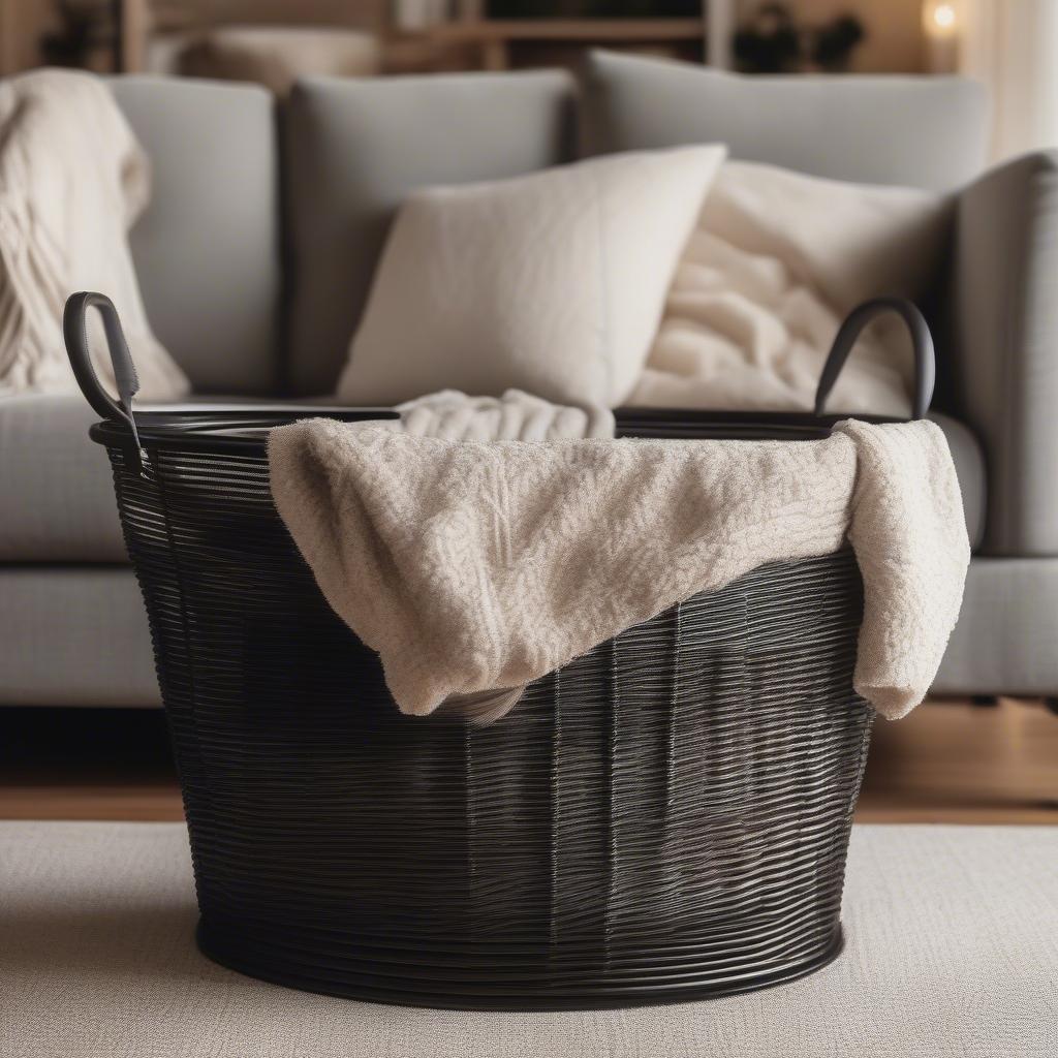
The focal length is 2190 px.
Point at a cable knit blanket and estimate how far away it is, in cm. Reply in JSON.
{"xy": [613, 546], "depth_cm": 136.5}
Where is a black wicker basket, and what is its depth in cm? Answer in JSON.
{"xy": [511, 809], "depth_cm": 141.9}
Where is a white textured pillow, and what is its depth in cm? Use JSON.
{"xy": [531, 282], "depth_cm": 216.8}
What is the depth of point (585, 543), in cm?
136.7
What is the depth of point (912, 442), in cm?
143.9
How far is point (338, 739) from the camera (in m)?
1.427
